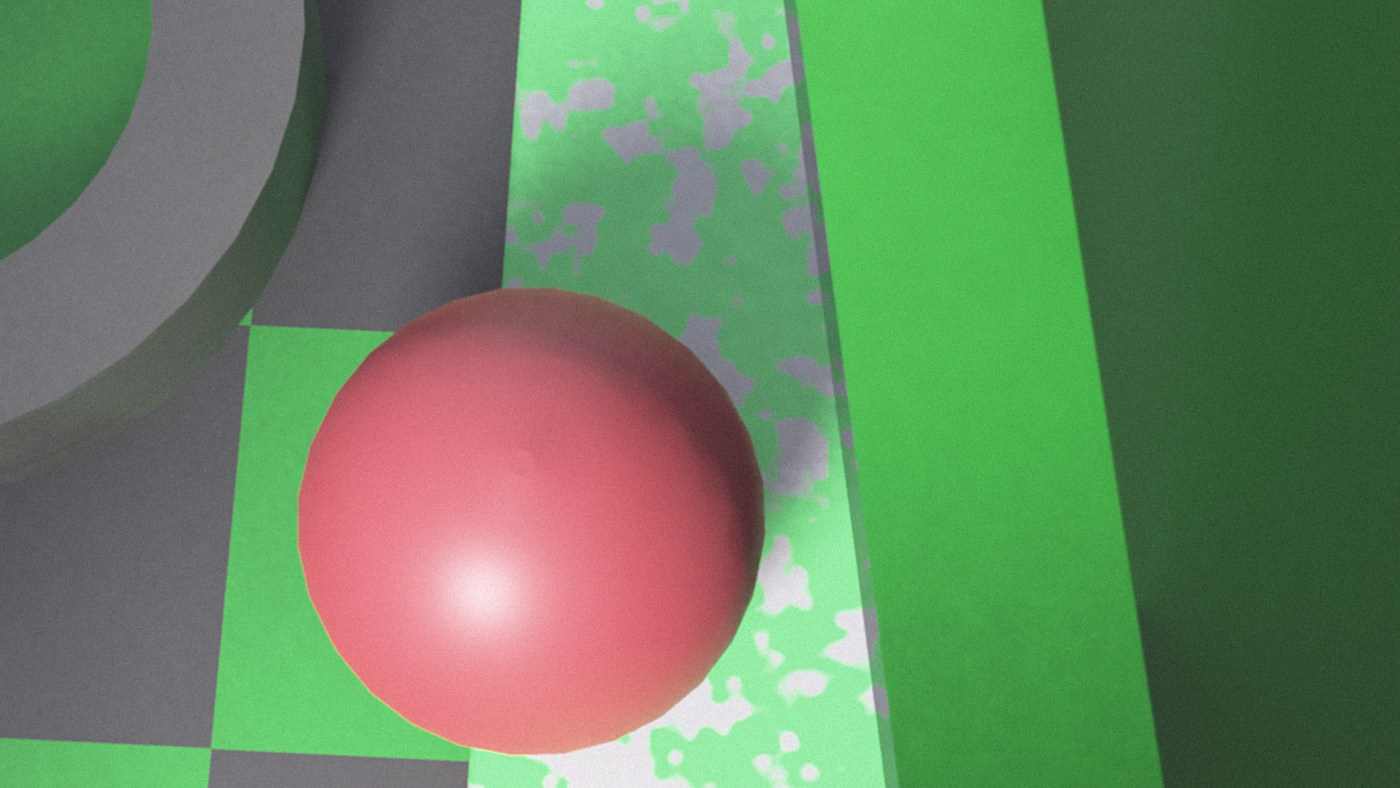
Prompt: How far back from the lens is the ball near (531, 521)? Give it in centimetres.
Response: 32.5

Prompt: What's the depth to the spot at (928, 649)? Give it in centimetres.
Response: 112.8

Prompt: farther from camera: the spot at (134, 207) than the spot at (838, 309)?
Response: No

Prompt: please estimate depth for the spot at (647, 701)
Give it in centimetres.
Response: 34.1

Prompt: Please report the distance between the lens and the spot at (394, 677). Give it in centimetres.
Response: 33.7

